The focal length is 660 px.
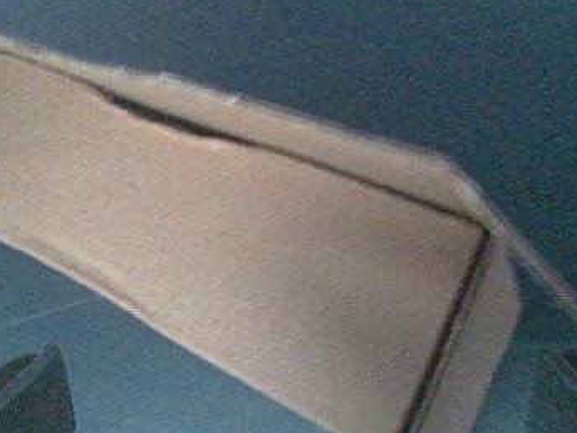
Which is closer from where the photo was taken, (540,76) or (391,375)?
(391,375)

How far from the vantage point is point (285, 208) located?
147mm

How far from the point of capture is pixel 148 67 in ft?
0.951

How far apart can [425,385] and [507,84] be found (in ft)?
0.441

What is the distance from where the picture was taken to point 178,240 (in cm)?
15.6

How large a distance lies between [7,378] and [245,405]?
165 millimetres

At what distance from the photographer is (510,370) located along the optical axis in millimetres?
208

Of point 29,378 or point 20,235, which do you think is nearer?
point 29,378

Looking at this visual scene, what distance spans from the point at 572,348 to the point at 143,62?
0.207m

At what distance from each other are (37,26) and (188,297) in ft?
0.765

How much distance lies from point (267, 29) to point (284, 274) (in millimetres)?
156

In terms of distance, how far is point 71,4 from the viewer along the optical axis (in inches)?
12.53

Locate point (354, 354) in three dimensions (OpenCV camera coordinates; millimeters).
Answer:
(13, 27, 133)

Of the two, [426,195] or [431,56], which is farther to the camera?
[431,56]

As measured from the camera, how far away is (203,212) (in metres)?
0.155

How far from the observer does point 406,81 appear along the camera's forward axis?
0.240 m

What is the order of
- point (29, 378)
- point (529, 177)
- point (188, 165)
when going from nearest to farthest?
point (29, 378) → point (188, 165) → point (529, 177)

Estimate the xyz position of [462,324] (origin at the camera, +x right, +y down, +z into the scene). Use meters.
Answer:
(0.033, 0.021, 0.129)

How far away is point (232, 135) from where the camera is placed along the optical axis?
158 mm

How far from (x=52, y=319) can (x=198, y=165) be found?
0.515 feet

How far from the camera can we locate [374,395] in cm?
13.0

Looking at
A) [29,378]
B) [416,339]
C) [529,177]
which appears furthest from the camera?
[529,177]

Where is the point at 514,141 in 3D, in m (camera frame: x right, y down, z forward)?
(0.076, -0.025, 0.221)
